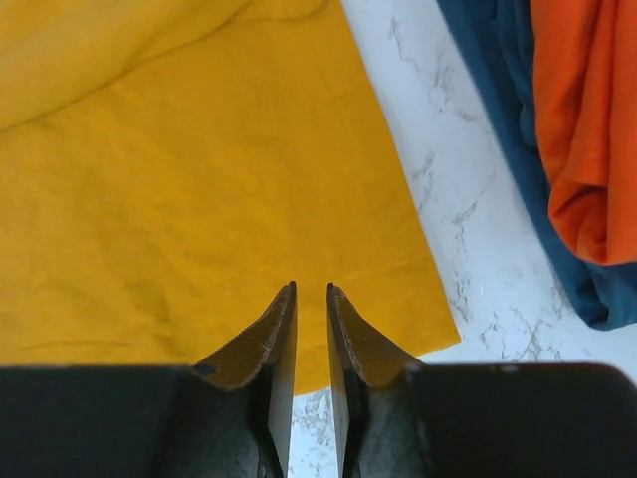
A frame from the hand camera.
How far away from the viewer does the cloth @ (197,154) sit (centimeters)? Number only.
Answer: 20.2
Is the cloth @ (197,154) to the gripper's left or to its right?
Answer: left
